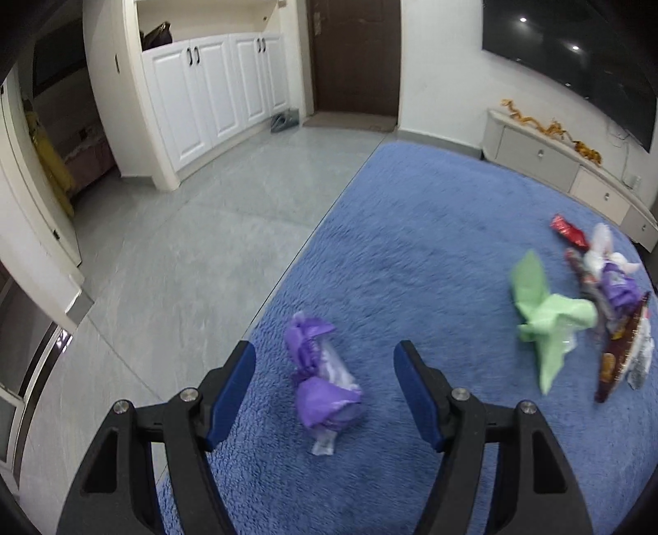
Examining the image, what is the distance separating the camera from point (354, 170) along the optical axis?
1278mm

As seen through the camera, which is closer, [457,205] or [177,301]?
[457,205]

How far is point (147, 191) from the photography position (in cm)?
139.9

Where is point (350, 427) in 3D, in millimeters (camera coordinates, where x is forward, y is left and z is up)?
(125, -14, -86)

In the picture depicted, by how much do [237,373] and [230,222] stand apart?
105.4 cm

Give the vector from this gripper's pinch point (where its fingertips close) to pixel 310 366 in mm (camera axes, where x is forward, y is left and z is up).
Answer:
(-7, 7, -11)

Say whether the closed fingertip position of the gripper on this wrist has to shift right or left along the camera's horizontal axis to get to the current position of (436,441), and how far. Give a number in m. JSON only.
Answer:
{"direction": "right", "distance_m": 0.035}

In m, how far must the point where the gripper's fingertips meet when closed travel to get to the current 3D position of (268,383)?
0.05

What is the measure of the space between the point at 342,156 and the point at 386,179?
1.28 m

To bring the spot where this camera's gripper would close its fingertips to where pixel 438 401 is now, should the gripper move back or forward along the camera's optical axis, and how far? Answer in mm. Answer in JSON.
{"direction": "back", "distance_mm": 60}

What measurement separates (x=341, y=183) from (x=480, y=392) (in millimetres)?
1180

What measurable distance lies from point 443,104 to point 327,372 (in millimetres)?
1795

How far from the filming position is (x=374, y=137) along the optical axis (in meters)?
1.63

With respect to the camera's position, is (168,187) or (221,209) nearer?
(221,209)

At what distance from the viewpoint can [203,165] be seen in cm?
147.4

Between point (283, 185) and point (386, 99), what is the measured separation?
4.938ft

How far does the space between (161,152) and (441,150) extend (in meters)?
1.49

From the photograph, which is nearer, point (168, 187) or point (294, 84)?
point (168, 187)

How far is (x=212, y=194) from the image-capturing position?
1.22m

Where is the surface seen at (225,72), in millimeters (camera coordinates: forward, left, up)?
(1223, 702, 1424)

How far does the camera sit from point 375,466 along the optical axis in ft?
0.36

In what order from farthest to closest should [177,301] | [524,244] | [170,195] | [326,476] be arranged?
1. [170,195]
2. [177,301]
3. [524,244]
4. [326,476]

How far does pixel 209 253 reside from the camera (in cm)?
91.4

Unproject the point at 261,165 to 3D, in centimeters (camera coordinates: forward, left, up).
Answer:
(139.7, 39.0, 67.5)

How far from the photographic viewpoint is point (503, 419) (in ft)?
0.20

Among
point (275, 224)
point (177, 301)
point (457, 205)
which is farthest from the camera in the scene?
point (275, 224)

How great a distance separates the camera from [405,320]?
16.8cm
